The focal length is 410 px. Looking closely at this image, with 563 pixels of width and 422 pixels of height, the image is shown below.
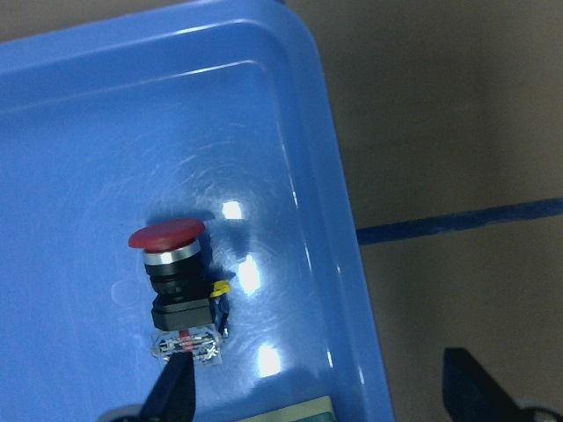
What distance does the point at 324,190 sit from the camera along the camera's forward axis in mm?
202

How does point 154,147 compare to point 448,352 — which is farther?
point 154,147

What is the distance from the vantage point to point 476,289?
24.2 cm

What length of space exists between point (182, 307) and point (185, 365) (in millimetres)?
76

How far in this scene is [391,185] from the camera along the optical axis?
0.767 feet

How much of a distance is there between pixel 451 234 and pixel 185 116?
16.7cm

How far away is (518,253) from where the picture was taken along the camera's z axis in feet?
0.788

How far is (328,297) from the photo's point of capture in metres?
0.224

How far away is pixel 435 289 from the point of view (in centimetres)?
24.2

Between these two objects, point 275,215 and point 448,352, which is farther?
point 275,215

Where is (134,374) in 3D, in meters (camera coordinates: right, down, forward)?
(-0.089, 0.097, 0.242)

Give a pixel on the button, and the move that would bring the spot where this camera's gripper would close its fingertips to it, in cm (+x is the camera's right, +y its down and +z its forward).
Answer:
(178, 280), offset (-6.7, -2.3, 4.9)

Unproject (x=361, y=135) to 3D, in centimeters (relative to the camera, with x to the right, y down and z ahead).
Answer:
(4.4, -4.3, 23.0)

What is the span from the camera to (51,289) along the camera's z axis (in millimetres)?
236

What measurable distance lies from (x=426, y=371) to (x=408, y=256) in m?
0.073

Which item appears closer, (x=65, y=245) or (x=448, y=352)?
(x=448, y=352)

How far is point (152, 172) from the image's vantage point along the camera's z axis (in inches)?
9.05

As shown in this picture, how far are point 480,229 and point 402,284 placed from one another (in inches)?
2.18
